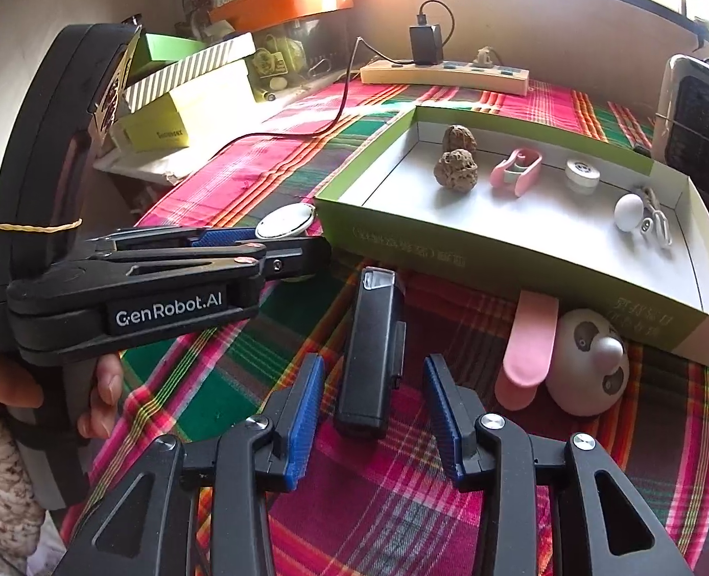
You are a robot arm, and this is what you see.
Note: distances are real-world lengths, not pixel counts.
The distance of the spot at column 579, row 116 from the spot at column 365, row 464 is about 41.6 cm.
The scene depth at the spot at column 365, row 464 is 10.7 cm.
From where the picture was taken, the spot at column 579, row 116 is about 26.7 cm away.
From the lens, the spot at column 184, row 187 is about 29.5 cm away.
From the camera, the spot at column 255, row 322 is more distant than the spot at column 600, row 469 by 11.3 cm.
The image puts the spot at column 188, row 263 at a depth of 8.7 cm.
